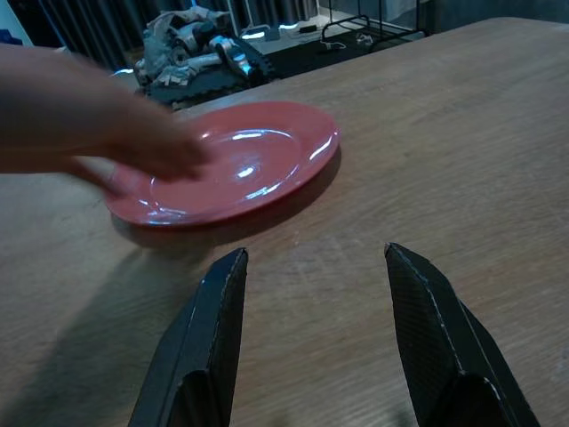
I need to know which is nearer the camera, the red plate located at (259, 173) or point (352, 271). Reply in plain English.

Of the red plate located at (259, 173) and point (352, 271), nearest the camera position is point (352, 271).

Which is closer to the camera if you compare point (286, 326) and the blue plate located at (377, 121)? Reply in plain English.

I don't see any blue plate in this image.

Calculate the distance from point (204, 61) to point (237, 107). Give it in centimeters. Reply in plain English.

The direct distance between point (204, 61) and point (237, 107) works out to 127.5 centimetres.

